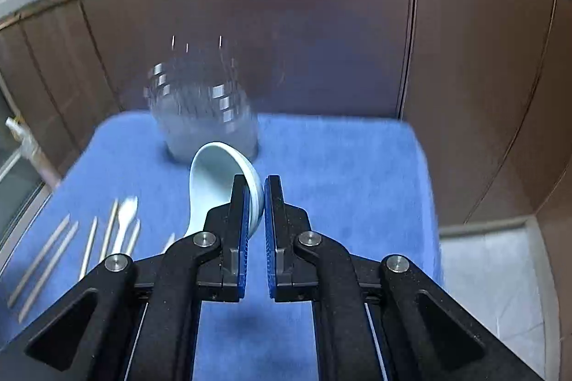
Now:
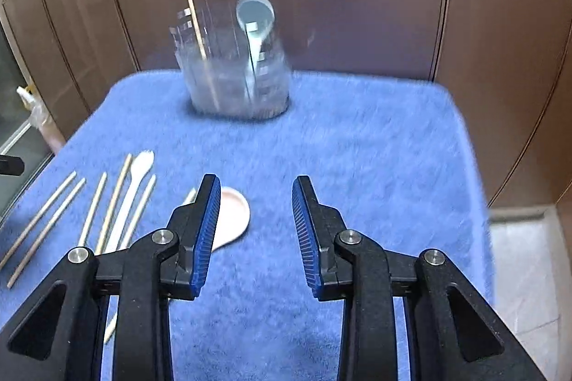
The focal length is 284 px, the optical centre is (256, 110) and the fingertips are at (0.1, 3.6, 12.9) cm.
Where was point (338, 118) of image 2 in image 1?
[304, 162]
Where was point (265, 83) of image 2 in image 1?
[234, 134]
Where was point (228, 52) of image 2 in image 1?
[199, 104]
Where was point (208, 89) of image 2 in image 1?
[182, 137]
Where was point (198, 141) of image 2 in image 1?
[176, 187]
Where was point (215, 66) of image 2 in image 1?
[188, 117]
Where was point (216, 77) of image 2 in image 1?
[189, 127]
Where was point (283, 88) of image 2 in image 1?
[252, 137]
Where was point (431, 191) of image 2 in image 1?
[387, 233]
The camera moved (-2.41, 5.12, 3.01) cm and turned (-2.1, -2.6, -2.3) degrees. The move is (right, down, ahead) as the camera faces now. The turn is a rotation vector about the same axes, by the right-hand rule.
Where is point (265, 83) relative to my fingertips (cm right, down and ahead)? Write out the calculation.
Match in image 1: (234, 134)
Lens distortion: small
With the camera's turn undone = (234, 134) rotated by (2.1, 2.6, 2.3) degrees = (246, 123)
Parallax in y = 123 - 83 = 40 px
Pixels from centre = 123 - 110 = 13 px
Depth = (focal length * move down - pixels from centre * move ahead) / parallax = (284 * 5.12 - 13 * 3.01) / 40 = (1454.08 - 39.13) / 40 = 1414.95 / 40 = 35.4 cm
Right of the camera = (x - centre x) * depth / focal length = (265 - 256) * 35.4 / 284 = 1.1 cm
Down from the camera = (y - centre y) * depth / focal length = (83 - 110) * 35.4 / 284 = -3.4 cm
Offset = (right, down, depth) - fingertips = (1.1, -3.4, 35.4) - (0.1, 3.6, 12.9) = (1.0, -7.0, 22.5) cm
Between the fingers? no
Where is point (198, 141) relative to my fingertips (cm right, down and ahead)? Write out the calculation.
Match in image 1: (176, 187)
Lens distortion: too large to triangulate
Estimated depth: about 35.9 cm
Right of the camera = (x - centre x) * depth / focal length = (198 - 256) * 35.9 / 284 = -7.3 cm
Down from the camera = (y - centre y) * depth / focal length = (141 - 110) * 35.9 / 284 = 3.9 cm
Offset = (right, down, depth) - fingertips = (-7.3, 3.9, 35.9) - (0.1, 3.6, 12.9) = (-7.4, 0.3, 23.0) cm
Between the fingers? no
